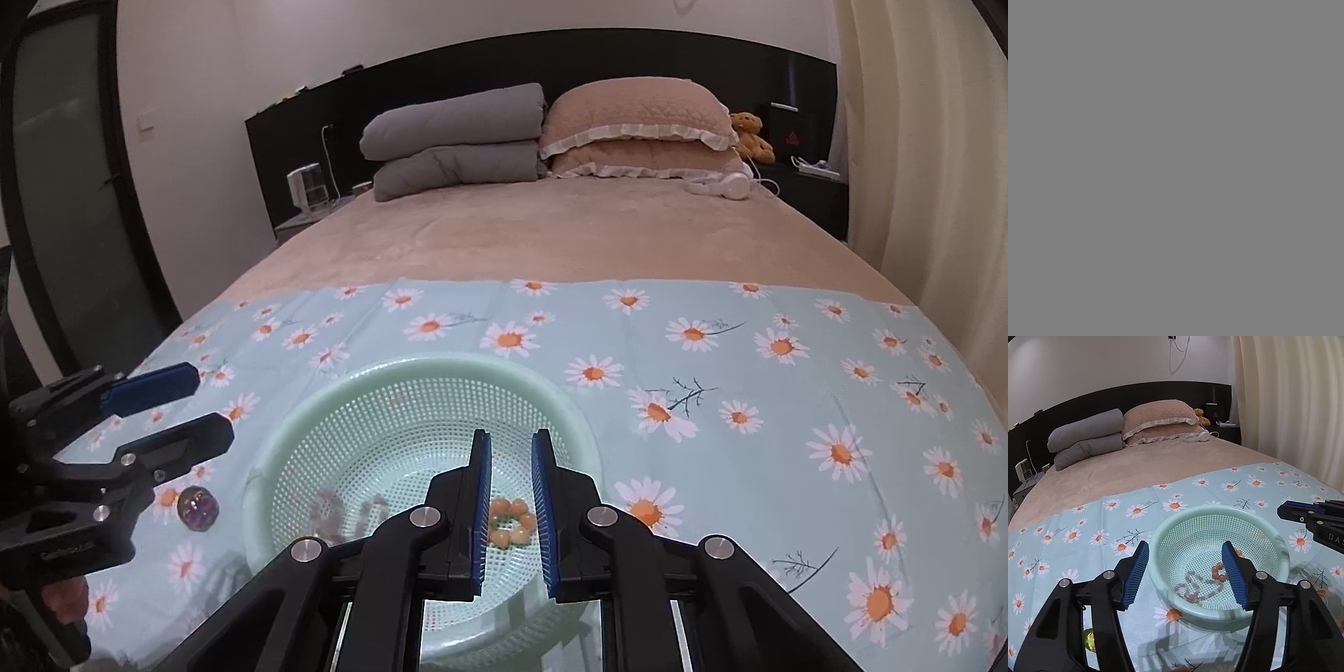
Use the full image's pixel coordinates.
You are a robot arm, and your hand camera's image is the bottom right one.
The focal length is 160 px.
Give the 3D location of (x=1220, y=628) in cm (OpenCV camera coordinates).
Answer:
(6.1, 17.9, 17.1)

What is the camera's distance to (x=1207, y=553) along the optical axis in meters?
0.292

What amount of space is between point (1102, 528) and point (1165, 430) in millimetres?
1096

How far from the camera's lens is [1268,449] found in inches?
50.69

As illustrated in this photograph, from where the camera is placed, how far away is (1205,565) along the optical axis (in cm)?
26.9

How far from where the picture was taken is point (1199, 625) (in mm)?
178

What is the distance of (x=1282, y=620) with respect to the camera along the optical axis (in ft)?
0.506

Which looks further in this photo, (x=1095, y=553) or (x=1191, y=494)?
(x=1191, y=494)

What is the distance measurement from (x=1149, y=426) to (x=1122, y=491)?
0.854 m

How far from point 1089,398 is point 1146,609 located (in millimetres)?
1678

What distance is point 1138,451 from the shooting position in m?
0.991

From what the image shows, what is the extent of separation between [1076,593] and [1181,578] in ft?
0.684

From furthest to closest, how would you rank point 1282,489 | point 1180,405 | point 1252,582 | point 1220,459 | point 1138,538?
point 1180,405 → point 1220,459 → point 1282,489 → point 1138,538 → point 1252,582

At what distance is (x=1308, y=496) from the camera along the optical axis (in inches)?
15.61

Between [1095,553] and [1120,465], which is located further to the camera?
[1120,465]

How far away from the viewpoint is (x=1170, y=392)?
137.9cm

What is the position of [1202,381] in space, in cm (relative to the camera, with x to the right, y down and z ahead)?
(28.7, -142.7, 143.6)
